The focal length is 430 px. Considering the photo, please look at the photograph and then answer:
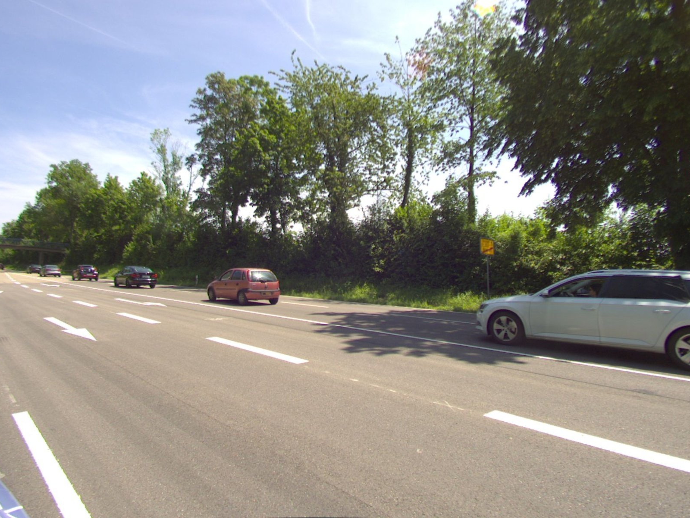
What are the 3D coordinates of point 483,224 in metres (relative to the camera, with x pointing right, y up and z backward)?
(7.35, 1.80, -23.40)

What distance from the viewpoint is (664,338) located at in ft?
22.4

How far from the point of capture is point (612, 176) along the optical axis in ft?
57.7

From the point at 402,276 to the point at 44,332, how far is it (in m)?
18.7

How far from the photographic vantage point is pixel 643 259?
19.9 m

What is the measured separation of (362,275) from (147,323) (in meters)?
17.2

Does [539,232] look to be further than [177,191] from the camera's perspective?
No

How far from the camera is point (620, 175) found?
16.0 meters

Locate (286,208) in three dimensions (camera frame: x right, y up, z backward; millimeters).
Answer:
(-4987, 4120, -36220)

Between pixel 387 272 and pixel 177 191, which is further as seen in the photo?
pixel 177 191

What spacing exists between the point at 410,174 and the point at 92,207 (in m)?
60.0

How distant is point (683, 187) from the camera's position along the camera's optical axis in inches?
583

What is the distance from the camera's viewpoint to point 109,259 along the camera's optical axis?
64580mm

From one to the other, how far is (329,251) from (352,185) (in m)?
5.68

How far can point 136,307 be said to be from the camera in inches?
594

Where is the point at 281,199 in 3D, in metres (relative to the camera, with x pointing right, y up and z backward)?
(-5.53, 5.01, -37.25)

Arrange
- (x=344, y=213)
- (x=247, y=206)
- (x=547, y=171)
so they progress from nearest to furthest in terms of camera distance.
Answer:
(x=547, y=171)
(x=344, y=213)
(x=247, y=206)

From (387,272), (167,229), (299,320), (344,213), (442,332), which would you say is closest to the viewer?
(442,332)

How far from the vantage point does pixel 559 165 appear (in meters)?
16.7

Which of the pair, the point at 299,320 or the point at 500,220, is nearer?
the point at 299,320

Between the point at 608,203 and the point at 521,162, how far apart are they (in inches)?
187

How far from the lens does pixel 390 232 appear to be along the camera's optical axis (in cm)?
2727

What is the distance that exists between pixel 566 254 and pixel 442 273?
5816 mm
